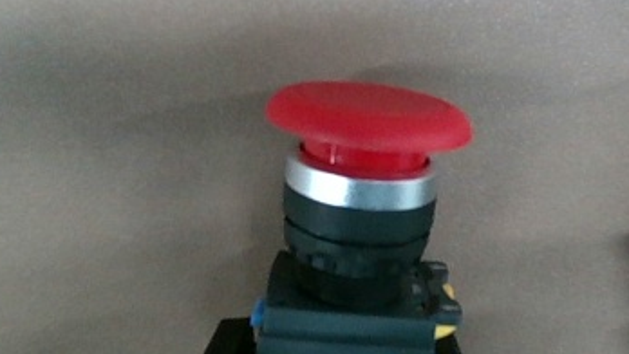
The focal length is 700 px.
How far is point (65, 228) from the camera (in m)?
0.155
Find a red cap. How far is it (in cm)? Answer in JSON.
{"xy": [364, 129], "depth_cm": 11.8}
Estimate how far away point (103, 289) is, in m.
0.158
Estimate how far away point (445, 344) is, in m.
0.143
